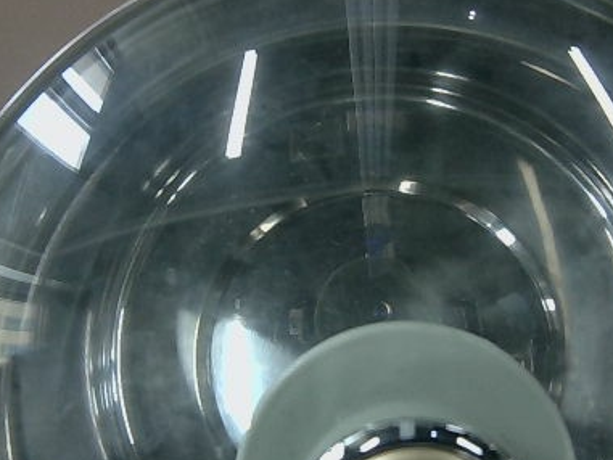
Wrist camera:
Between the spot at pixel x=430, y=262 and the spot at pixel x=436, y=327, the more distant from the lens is the spot at pixel x=430, y=262.
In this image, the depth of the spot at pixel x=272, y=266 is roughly 267 millimeters.
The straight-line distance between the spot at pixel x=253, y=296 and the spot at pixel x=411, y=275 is 57 millimeters.
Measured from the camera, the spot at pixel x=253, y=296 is 269 millimeters away.
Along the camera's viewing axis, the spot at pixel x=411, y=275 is 267 millimeters out.
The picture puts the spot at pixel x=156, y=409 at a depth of 256 millimeters.
